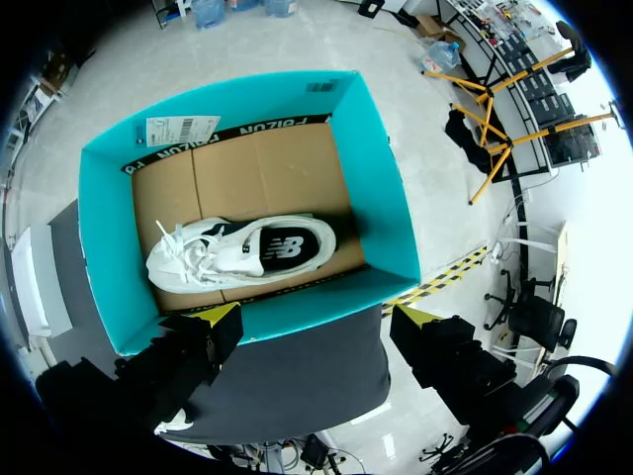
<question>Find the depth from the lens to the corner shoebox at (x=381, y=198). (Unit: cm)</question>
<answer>About 26.3 cm from the camera.</answer>
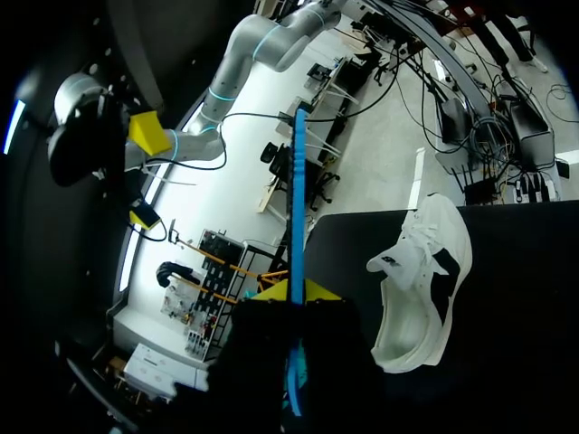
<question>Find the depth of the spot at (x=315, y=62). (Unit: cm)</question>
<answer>About 351.2 cm from the camera.</answer>
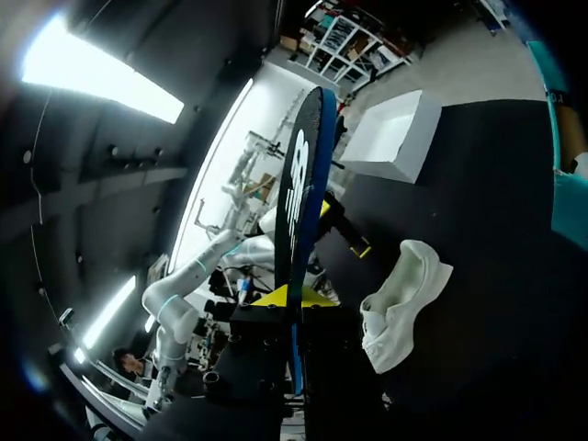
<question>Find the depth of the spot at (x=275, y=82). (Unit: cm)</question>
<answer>About 403.0 cm from the camera.</answer>
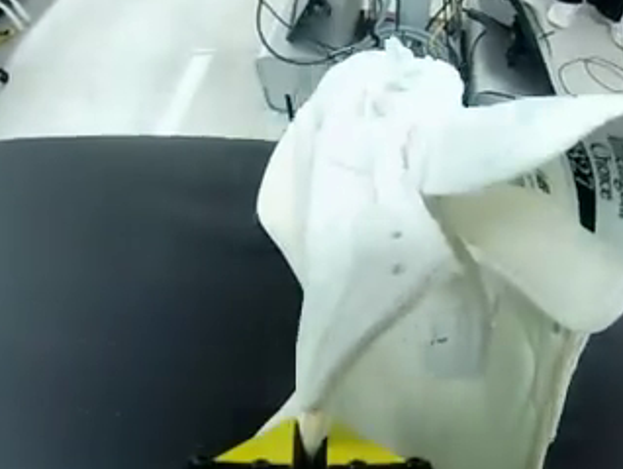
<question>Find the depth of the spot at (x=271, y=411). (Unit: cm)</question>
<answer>About 23.5 cm from the camera.</answer>
